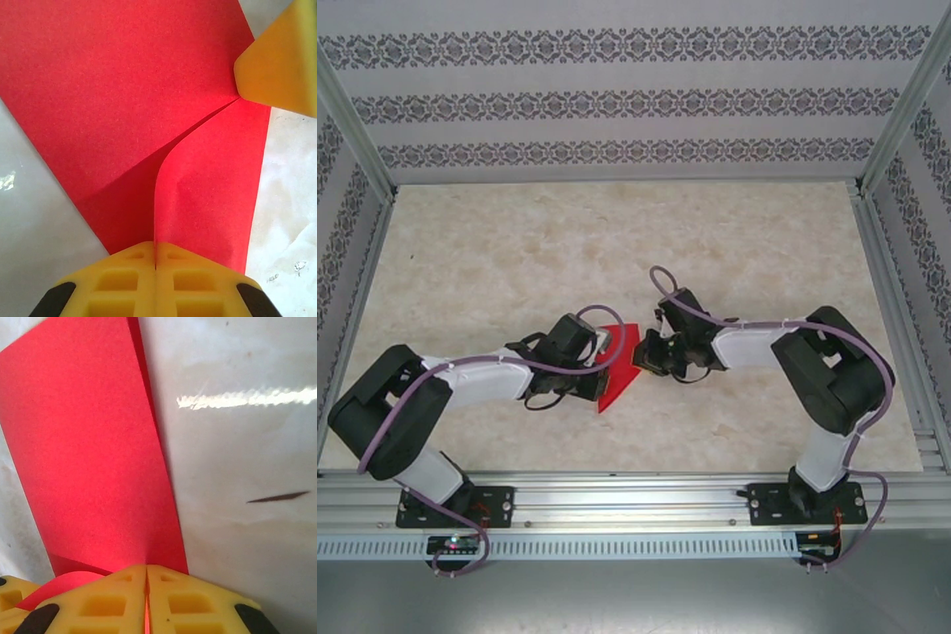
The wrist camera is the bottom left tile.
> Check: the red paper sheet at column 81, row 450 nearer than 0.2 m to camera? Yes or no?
yes
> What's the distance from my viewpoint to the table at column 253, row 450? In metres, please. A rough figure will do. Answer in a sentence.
The distance between the lens and the table at column 253, row 450 is 0.06 m.
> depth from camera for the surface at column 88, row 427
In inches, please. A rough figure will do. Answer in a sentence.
The distance from the camera to the surface at column 88, row 427 is 3 in.
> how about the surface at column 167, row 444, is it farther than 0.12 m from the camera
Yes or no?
no
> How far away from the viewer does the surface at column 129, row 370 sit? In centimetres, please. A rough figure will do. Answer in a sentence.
Along the camera's viewing axis, the surface at column 129, row 370 is 7 cm out.
